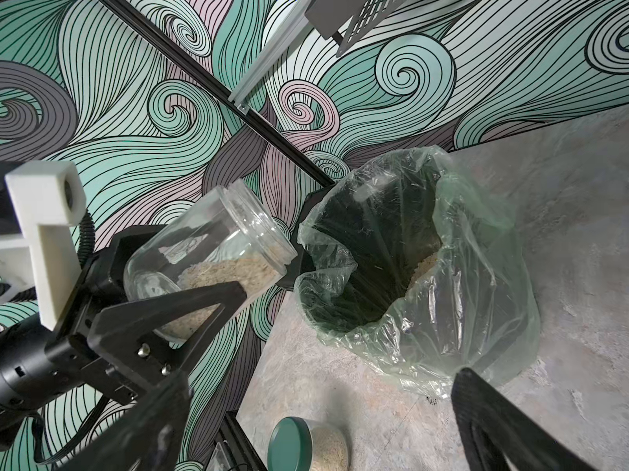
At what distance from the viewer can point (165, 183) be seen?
670 millimetres

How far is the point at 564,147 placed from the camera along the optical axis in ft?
1.33

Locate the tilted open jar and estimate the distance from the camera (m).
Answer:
(208,244), 0.178 m

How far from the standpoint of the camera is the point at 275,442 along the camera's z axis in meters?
0.42

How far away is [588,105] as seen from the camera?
0.41m

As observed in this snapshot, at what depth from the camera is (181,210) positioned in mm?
693

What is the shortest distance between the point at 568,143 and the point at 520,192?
93 mm

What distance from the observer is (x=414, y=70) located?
0.49 m

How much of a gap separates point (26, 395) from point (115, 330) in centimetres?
9.4

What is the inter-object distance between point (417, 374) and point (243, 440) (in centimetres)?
61.0

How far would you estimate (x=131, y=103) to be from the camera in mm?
627

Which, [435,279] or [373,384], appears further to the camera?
[373,384]

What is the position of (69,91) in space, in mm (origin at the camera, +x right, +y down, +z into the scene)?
(-525, -287, 563)

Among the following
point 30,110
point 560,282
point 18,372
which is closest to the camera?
point 18,372

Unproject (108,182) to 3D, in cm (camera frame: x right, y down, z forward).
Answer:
(-47.1, -11.4, 60.3)

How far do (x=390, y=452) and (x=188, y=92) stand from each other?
84.4 cm

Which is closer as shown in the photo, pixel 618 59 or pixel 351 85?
pixel 618 59

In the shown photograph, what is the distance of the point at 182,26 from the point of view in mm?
617
